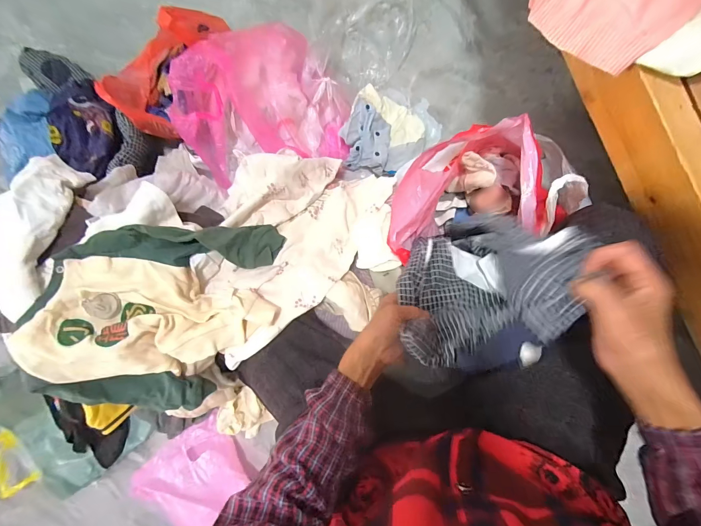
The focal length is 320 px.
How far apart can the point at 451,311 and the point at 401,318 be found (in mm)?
62

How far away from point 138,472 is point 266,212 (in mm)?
642

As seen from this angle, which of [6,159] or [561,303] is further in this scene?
[6,159]

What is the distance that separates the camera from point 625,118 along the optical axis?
367 millimetres

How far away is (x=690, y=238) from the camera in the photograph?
348 mm

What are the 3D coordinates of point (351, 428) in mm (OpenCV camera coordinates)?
(1, 178, 342)

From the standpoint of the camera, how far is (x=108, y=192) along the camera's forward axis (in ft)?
1.610

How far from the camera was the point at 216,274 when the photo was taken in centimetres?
48.4

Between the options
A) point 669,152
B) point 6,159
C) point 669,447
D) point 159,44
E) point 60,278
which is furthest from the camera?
point 6,159

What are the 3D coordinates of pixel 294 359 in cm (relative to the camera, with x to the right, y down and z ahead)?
(-7.7, 13.4, 44.3)

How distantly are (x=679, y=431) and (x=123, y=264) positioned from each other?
598 millimetres

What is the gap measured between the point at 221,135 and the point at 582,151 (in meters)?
0.674

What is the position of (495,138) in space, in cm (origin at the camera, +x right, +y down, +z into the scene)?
(23.5, -20.1, 51.4)

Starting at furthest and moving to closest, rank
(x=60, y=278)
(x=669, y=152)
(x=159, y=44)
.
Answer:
(x=159, y=44)
(x=60, y=278)
(x=669, y=152)

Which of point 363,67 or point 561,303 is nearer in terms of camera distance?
point 561,303

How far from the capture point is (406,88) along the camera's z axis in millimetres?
635

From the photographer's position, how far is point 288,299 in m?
0.474

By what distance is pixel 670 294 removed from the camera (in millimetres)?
267

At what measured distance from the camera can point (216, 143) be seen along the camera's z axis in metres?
0.595

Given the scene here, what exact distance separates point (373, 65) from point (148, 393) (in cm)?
69.9

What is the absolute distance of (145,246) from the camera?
0.420m

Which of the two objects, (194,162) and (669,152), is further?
(194,162)

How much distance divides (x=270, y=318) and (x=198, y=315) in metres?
0.098
